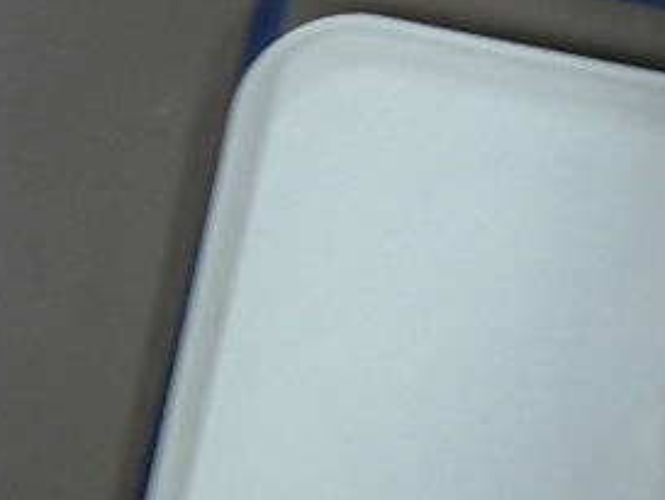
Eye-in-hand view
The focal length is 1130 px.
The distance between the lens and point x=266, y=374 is 14.2 inches.
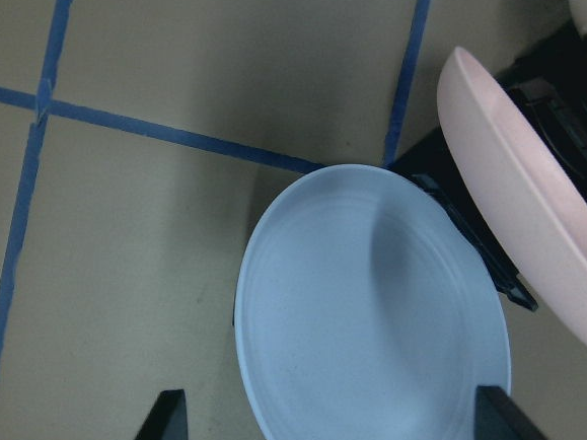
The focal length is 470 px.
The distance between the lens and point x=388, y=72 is 13.3 inches.
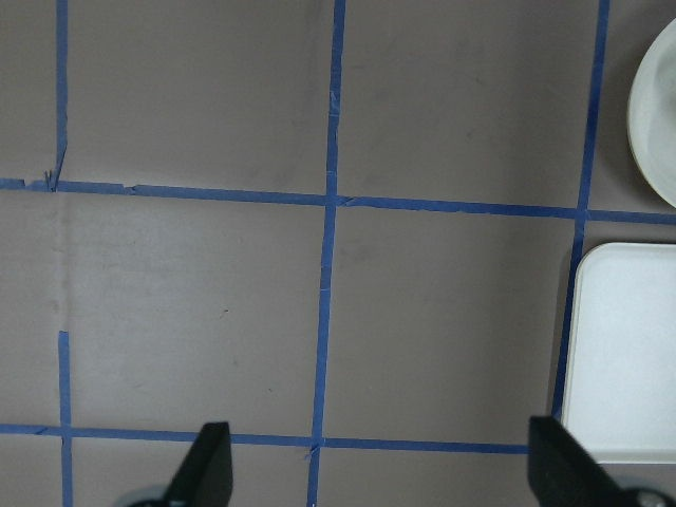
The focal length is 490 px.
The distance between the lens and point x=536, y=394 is 19.3 inches.
